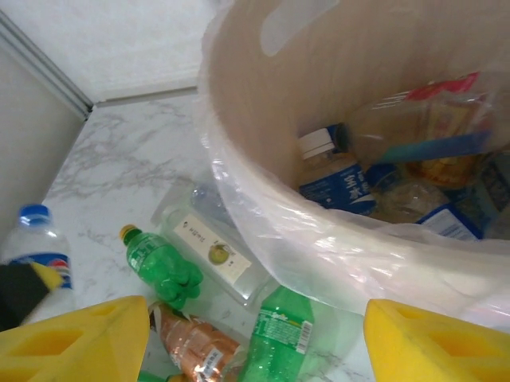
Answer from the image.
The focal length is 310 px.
(1) On which side, left or right, of the fingers is the green bottle at column 279, row 335? Reply in plain English.
Solution: My answer: right.
(2) How far should you strafe to line up with the bin at column 319, row 79? Reply in plain English.
Solution: 5.6 centimetres to the right to line up with the bin at column 319, row 79.
(3) How do I reposition the tool tip sideways and up or down so it's aimed at the thin plastic liner at column 343, row 247? Reply in plain English.
Solution: Jog 2.8 centimetres to the right and 1.2 centimetres up.
(4) How much does the wrist need to advance for the fingertips to be even with the green bottle at column 279, row 335? Reply in plain English.
Solution: Close to 15.8 centimetres.
